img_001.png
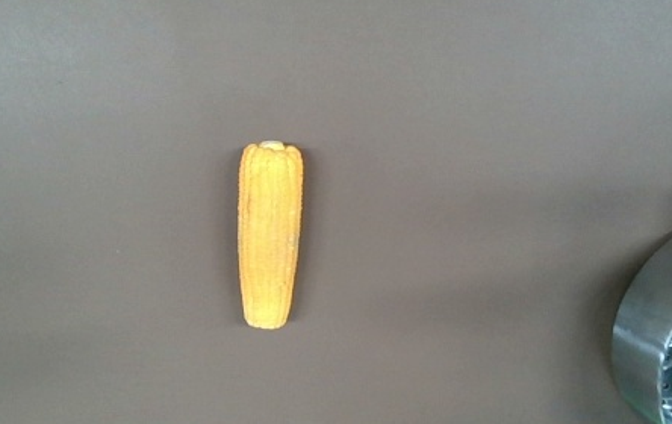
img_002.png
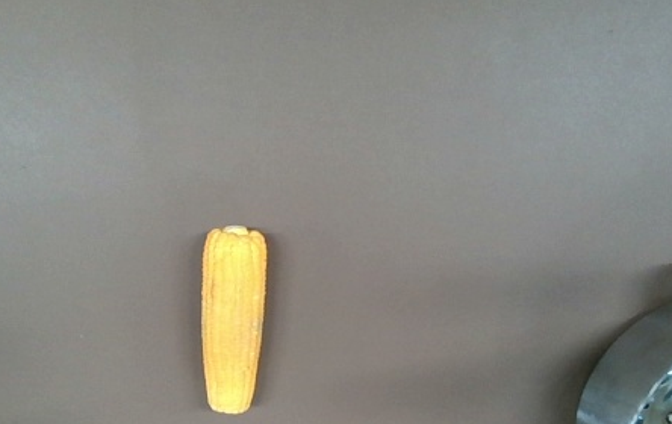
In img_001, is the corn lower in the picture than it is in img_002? no
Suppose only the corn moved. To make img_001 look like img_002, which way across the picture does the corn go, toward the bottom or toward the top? toward the bottom
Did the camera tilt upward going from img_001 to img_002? yes
